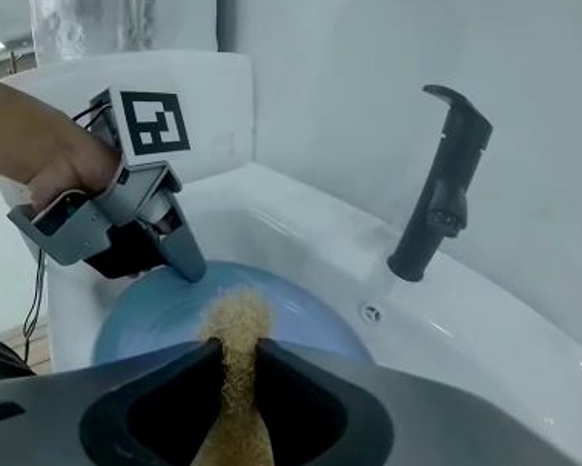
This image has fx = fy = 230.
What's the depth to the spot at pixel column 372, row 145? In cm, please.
approximately 34.4 centimetres
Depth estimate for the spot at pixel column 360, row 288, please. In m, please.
approximately 0.260 metres
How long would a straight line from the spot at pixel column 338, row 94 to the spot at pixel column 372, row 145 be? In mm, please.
approximately 99 millimetres
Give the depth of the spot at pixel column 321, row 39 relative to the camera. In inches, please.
approximately 12.5 inches
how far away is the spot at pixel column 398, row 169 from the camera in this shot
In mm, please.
approximately 330 millimetres
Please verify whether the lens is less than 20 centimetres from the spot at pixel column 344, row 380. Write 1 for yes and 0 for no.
1
